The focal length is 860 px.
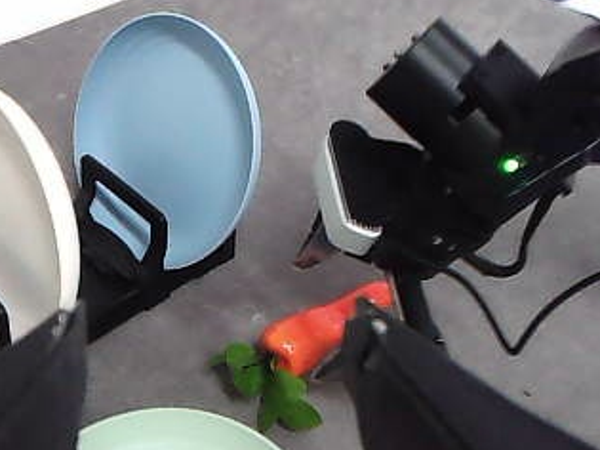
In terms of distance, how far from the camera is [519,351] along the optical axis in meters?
0.672

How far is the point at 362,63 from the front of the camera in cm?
94.8

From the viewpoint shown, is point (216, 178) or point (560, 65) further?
point (216, 178)

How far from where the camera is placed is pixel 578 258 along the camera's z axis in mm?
751

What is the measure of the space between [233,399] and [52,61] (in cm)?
47.7

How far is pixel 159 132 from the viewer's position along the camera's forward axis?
2.256 feet

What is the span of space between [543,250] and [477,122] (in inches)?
13.01

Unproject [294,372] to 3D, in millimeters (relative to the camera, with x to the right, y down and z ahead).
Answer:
(-4, 100, 601)

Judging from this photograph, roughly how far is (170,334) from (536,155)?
0.322 meters

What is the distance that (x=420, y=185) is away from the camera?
1.578 ft

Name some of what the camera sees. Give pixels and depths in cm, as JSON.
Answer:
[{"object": "carrot", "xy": [328, 330], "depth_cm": 62.9}]

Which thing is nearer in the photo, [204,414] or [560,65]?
[560,65]

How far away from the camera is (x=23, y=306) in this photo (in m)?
0.596

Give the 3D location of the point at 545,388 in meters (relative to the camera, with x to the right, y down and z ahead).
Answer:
(0.173, 0.115, 0.650)

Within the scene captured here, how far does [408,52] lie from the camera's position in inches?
17.63

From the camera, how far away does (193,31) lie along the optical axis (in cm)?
64.3

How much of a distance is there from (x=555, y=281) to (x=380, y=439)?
2.102ft

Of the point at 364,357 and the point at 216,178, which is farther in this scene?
the point at 216,178
